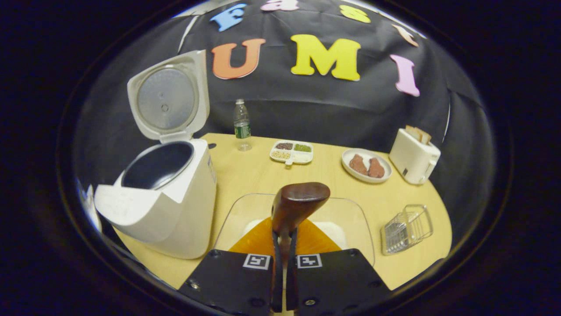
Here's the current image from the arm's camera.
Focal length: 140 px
<question>Given the point at (x=299, y=134) and the wooden spoon at (x=296, y=204), return the one farther from the camera. Reply in plain English.</question>
<answer>the point at (x=299, y=134)</answer>
<question>how about the point at (x=271, y=90), is it farther than 34 centimetres from the camera</question>
<answer>Yes</answer>
<question>Estimate the distance that separates the wooden spoon at (x=296, y=204) and the point at (x=271, y=90). Reply in plain English.</question>
<answer>Around 75.3 centimetres.</answer>
<question>Between the point at (x=246, y=104) and the point at (x=257, y=203), what's the distance? Reply in plain English.</question>
<answer>64.0 centimetres</answer>
<question>Of the point at (x=289, y=200) and the point at (x=227, y=63), which lies nearer to the camera? Reply in plain English.</question>
<answer>Closer: the point at (x=289, y=200)</answer>
